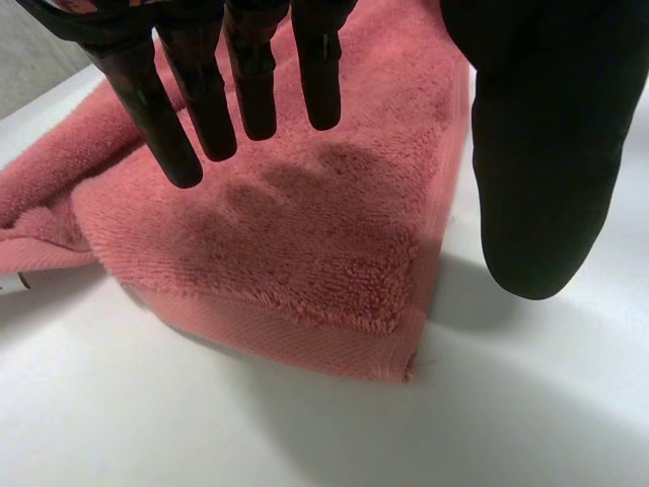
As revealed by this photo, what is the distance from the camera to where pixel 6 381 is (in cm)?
15.9

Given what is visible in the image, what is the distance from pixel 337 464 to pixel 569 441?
6.4cm

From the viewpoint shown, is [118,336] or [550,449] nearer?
[550,449]

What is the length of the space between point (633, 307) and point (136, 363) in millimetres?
177

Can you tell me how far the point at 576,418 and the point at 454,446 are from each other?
0.035m

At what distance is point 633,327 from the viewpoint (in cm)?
12.4

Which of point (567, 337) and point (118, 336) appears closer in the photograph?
point (567, 337)

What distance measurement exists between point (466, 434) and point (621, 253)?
8.6 cm

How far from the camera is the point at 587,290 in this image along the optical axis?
0.134m

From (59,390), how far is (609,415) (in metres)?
0.186

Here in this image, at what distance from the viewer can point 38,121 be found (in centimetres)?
51.0

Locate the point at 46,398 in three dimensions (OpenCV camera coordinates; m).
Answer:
(-0.107, 0.058, 0.151)

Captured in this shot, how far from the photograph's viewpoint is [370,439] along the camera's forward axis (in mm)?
118

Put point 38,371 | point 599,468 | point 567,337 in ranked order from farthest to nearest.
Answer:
point 38,371 > point 567,337 > point 599,468

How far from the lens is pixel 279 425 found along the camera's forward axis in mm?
125

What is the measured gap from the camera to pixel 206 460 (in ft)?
0.405

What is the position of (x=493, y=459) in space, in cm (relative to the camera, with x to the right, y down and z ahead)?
(4.6, 5.8, 10.8)

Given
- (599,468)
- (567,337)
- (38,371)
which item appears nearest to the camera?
(599,468)

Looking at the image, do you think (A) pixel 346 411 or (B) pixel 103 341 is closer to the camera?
(A) pixel 346 411

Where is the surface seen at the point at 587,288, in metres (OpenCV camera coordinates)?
(0.089, 0.014, 0.134)

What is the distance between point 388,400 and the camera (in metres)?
0.123

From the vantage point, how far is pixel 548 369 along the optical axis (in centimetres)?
12.0

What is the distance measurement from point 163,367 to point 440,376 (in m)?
0.101
